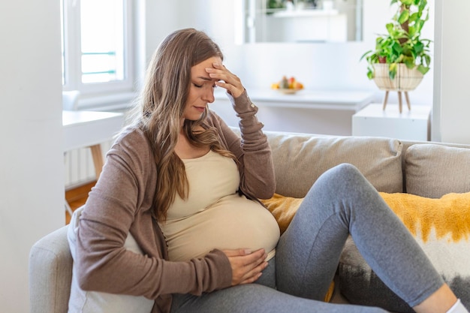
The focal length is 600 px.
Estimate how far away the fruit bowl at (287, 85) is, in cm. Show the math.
Opposite edges: (271, 84), (304, 87)
Physical size ≈ 21.7 cm
Size in pixels = √((304 − 271)² + (87 − 84)²) = 33 px
Distance = focal length × physical size ÷ size in pixels = 600 × 21.7 ÷ 33 = 394.5 cm
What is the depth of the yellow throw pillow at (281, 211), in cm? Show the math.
Opposite edges: (261, 200), (282, 234)
Physical size ≈ 11.7 cm
Size in pixels = √((282 − 261)² + (234 − 200)²) = 40 px
Distance = focal length × physical size ÷ size in pixels = 600 × 11.7 ÷ 40 = 175.5 cm
